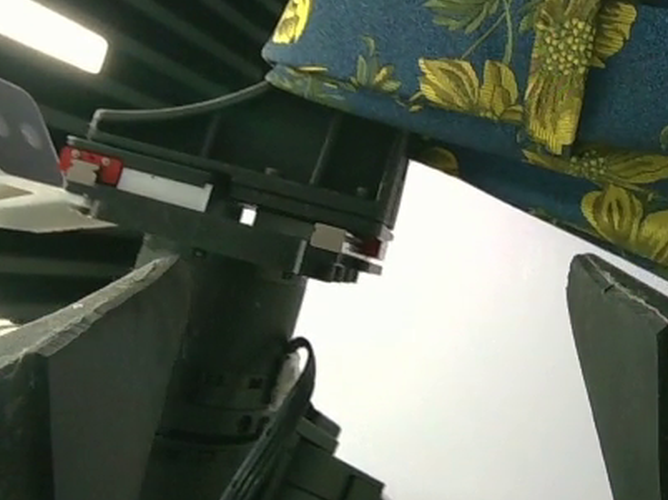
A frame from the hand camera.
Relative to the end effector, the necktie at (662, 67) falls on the right.
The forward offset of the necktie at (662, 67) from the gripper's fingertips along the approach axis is 51 mm.
